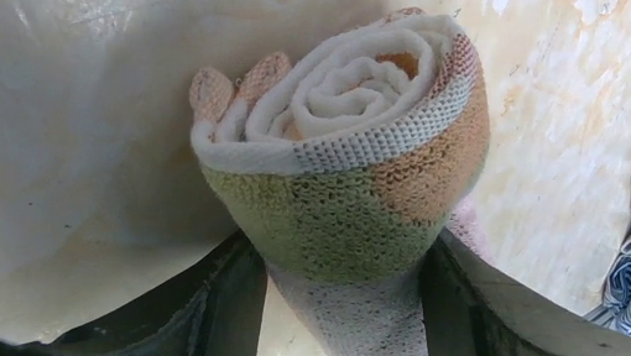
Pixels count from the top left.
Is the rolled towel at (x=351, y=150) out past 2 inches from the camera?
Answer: yes
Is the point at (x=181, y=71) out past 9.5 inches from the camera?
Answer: no
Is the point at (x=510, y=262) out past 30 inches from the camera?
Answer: no
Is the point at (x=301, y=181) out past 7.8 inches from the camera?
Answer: no
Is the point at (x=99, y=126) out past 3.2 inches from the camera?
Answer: yes
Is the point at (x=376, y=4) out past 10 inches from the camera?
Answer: no
